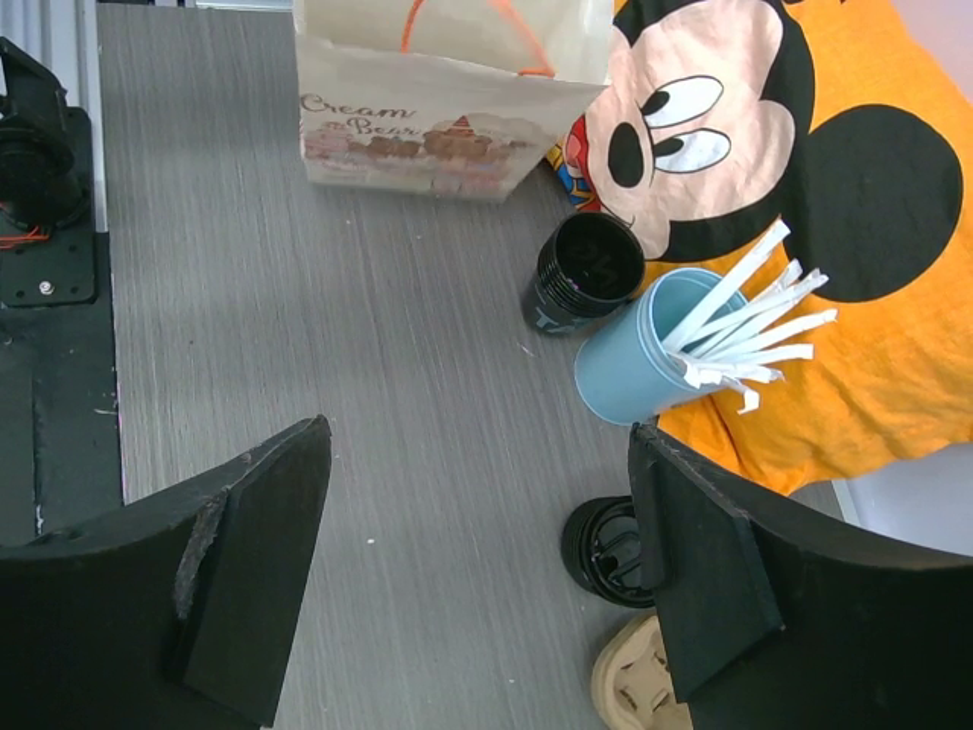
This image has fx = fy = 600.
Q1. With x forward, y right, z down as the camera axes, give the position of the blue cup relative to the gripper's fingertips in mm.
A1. (384, 127, -4)

